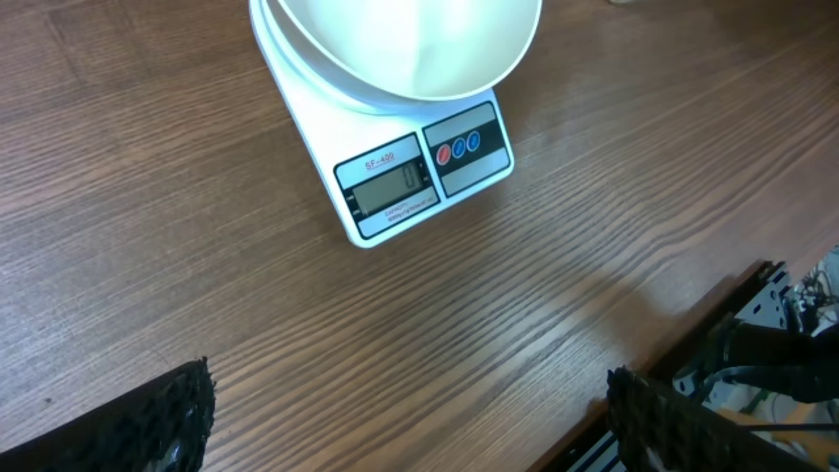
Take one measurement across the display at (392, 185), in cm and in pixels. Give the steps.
True size ≈ 4.9 cm
Opposite edges: (358, 203), (418, 173)
Size in the image = √((418 − 358)² + (203 − 173)²) = 67 px
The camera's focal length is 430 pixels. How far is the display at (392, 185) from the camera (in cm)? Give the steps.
Distance = focal length × true size / size in the image = 430 × 4.9 / 67 = 31.4 cm
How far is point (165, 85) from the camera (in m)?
0.260
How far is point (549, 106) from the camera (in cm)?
38.4
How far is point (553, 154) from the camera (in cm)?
38.4
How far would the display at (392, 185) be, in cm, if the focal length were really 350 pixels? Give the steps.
Distance = focal length × true size / size in the image = 350 × 4.9 / 67 = 25.6 cm
